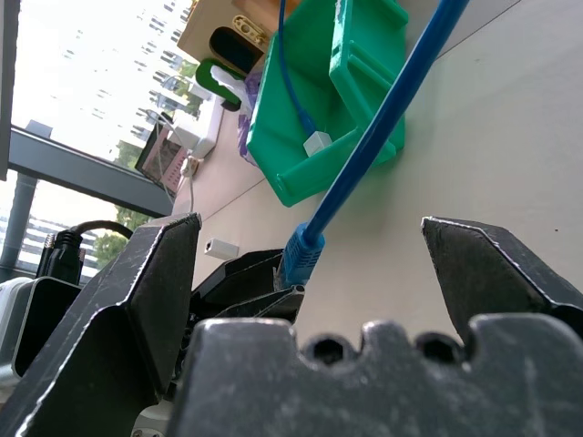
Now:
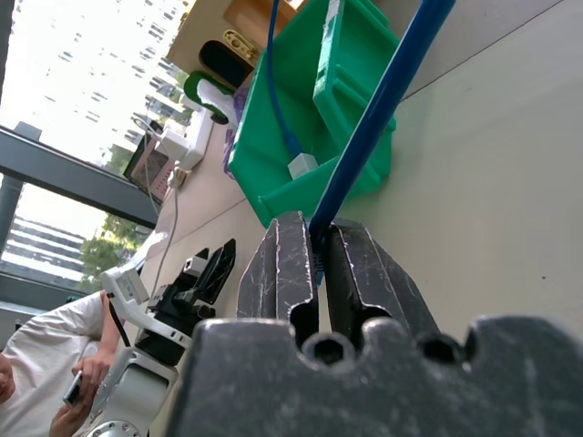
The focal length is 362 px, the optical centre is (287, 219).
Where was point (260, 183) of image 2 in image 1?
[278, 161]
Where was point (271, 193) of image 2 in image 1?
[289, 170]
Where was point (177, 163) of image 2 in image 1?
[189, 152]
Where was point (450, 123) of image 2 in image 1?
[462, 92]
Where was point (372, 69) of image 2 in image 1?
[383, 45]
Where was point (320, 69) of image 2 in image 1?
[334, 46]
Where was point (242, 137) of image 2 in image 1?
[259, 118]
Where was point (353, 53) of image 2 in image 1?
[365, 29]
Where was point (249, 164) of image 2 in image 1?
[266, 144]
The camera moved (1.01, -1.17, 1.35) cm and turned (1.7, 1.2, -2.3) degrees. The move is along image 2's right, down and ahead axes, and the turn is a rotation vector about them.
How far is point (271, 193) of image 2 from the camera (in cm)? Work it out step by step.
In image 1: (289, 170)
Lens distortion: small
Without the rotation = (289, 170) rotated by (-1.7, -1.2, 2.3) degrees = (283, 181)
Shift in x = 283 − 271 = 12 px
Pixels from centre = 283 − 287 = -4 px
Depth = (focal length × move right − pixels from centre × move ahead) / shift = (362 × 1.01 − (-4) × 1.35) / 12 = (365.62 − (-5.4)) / 12 = 371.02 / 12 = 30.9 cm
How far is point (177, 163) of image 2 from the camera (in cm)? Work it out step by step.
In image 1: (189, 152)
Lens distortion: small
Without the rotation = (189, 152) rotated by (-1.7, -1.2, 2.3) degrees = (184, 159)
Shift in x = 184 − 177 = 7 px, too small to triangulate
Depth by eye ≈ 73.9 cm
